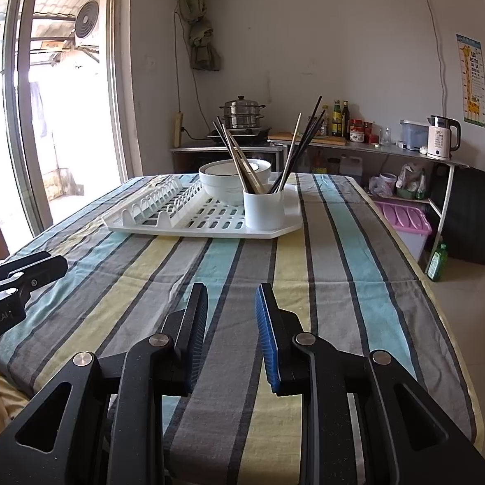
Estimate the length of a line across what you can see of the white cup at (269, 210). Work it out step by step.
True size ≈ 6.4 cm
Edge pixels: (245, 211), (284, 210)
Size in pixels = sqrt((284 - 245)^2 + (211 - 210)^2) = 39 px
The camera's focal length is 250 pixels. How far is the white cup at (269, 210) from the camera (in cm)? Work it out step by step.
Distance from the camera = focal length * true size / size in pixels = 250 * 6.4 / 39 = 41.0 cm
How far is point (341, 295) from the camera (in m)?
0.27
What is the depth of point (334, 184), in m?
0.64
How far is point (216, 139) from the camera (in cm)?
150.0
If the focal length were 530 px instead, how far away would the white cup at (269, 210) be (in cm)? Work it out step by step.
Distance from the camera = focal length * true size / size in pixels = 530 * 6.4 / 39 = 87.0 cm
